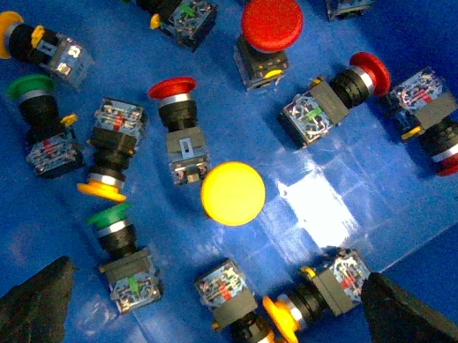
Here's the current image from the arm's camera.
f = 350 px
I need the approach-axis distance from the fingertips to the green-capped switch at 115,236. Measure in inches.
5.2

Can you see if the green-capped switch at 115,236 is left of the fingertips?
yep

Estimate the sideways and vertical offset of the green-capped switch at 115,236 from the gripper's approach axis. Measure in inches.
2.3 to the left; 3.4 down

